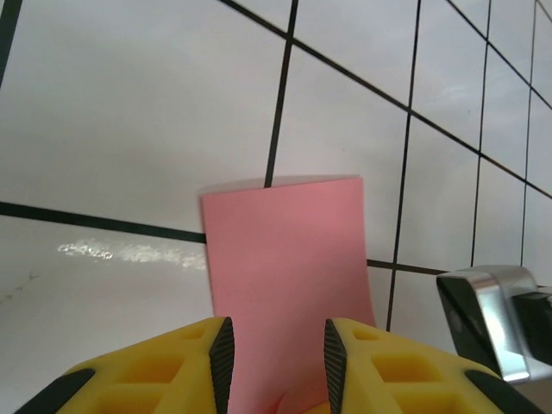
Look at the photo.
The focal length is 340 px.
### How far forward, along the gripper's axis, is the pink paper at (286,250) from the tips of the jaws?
0.065m

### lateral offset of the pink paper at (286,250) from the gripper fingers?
0.004m right

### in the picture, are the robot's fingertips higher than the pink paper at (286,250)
no

